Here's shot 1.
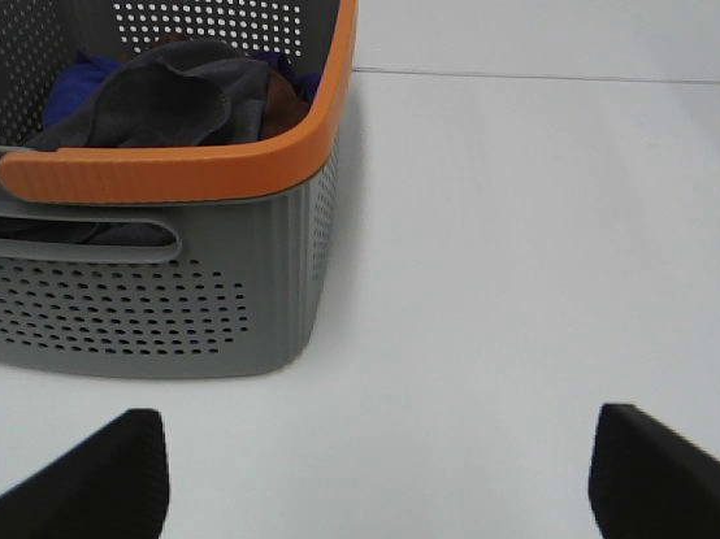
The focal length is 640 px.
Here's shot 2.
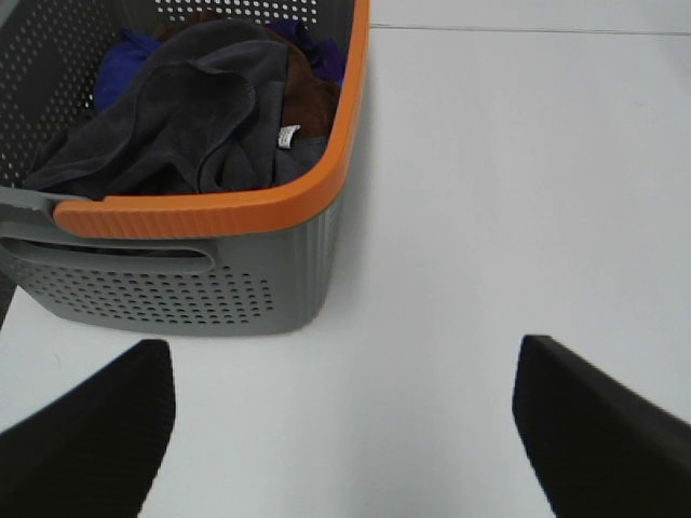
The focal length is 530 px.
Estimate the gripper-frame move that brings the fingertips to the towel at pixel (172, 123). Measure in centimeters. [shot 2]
13.5 centimetres left; 0.3 centimetres up; 34.1 centimetres forward

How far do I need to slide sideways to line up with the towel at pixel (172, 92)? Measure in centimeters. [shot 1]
13.9 centimetres left

